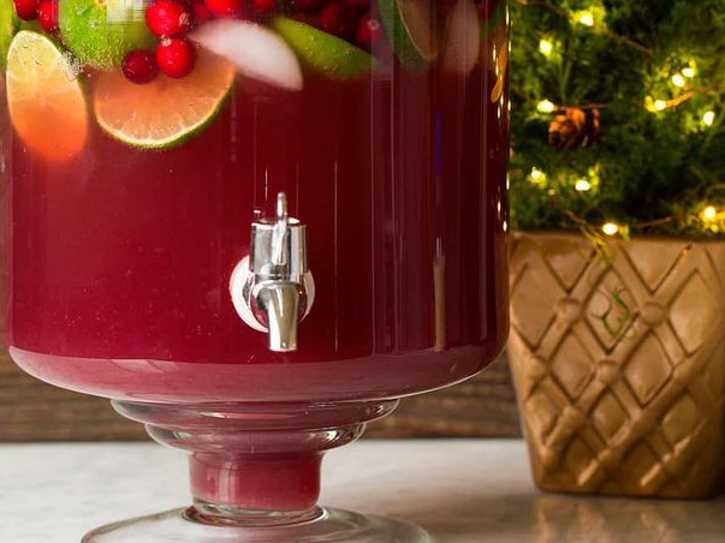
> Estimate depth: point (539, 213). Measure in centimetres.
126.1 cm
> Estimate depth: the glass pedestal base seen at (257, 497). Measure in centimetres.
115.2 cm
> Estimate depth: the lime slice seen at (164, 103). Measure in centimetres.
108.6 cm
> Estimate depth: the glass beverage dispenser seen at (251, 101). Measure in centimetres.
108.0 cm
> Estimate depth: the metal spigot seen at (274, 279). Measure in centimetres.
106.9 cm
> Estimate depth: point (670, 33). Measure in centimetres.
123.9 cm
